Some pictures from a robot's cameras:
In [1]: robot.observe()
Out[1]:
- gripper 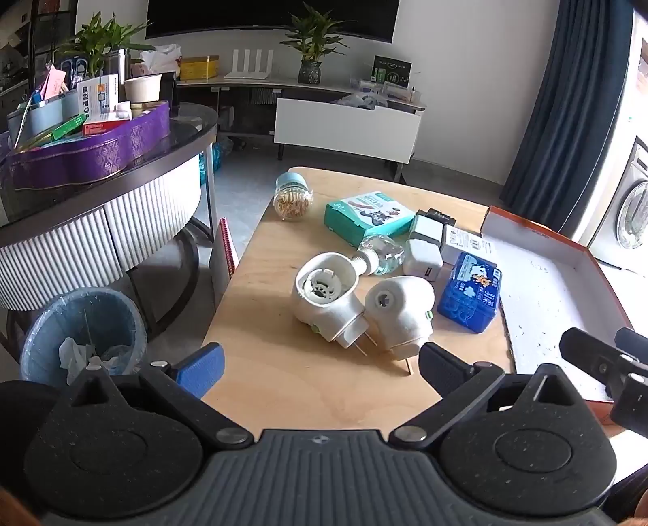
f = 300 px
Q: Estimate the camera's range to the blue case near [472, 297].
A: The depth is 0.261 m.
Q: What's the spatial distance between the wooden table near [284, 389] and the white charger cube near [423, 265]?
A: Around 0.193 m.
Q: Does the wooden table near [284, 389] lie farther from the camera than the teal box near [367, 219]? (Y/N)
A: N.
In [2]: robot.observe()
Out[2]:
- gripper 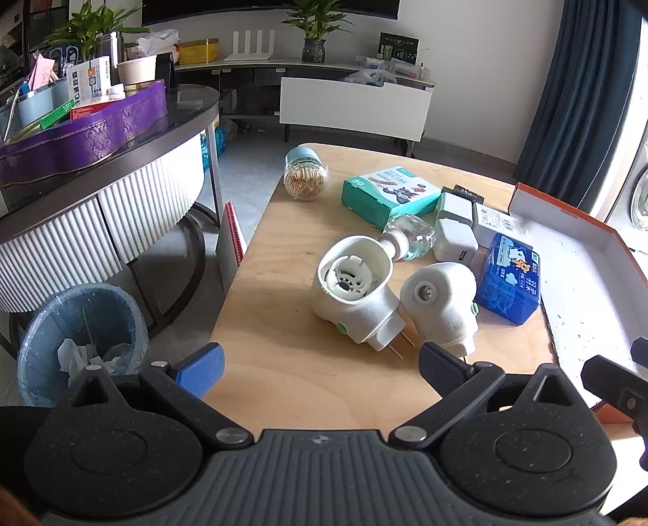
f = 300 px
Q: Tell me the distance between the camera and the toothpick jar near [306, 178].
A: Its depth is about 0.316 m.
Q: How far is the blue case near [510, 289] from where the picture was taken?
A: The camera is 0.217 m from the blue case near [510, 289].
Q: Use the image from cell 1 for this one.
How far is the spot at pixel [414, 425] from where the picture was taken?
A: Its depth is about 0.064 m.
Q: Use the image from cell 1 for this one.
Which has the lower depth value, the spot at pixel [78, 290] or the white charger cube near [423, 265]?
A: The nearer one is the white charger cube near [423, 265].
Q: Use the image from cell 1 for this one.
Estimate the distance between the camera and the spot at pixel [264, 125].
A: Depth: 1.449 m.
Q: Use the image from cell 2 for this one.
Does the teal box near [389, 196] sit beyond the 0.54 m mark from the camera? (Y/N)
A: N.
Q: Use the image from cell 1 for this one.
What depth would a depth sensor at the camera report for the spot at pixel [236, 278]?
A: Its depth is about 0.293 m.
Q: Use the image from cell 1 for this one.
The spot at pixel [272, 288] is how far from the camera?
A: Looks like 0.290 m.
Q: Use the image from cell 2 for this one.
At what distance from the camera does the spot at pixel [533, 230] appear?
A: Roughly 0.353 m.
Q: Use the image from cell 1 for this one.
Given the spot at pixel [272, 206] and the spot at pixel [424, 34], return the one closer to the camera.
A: Closer: the spot at pixel [272, 206]
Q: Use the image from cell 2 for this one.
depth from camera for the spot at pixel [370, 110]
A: It's roughly 1.065 m from the lens.
